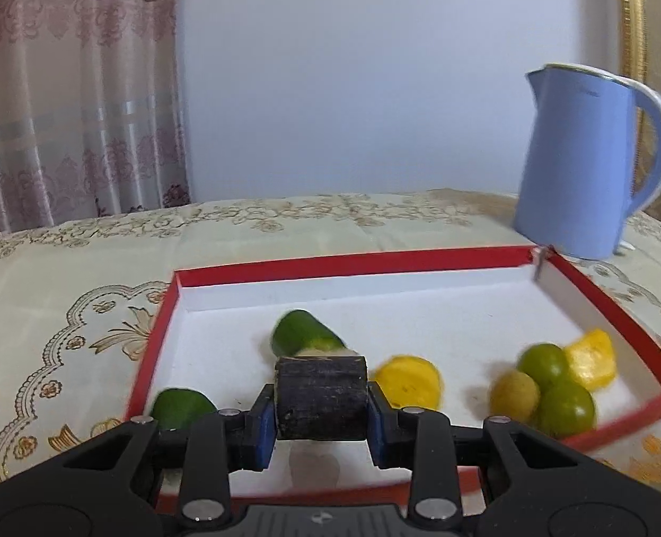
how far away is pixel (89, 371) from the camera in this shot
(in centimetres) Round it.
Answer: about 22 centimetres
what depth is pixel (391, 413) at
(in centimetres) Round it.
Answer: about 11 centimetres
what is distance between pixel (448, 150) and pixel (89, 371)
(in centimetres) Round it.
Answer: about 102 centimetres
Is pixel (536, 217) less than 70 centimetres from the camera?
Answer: yes
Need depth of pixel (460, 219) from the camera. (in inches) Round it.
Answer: about 20 inches
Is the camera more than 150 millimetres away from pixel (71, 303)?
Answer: yes
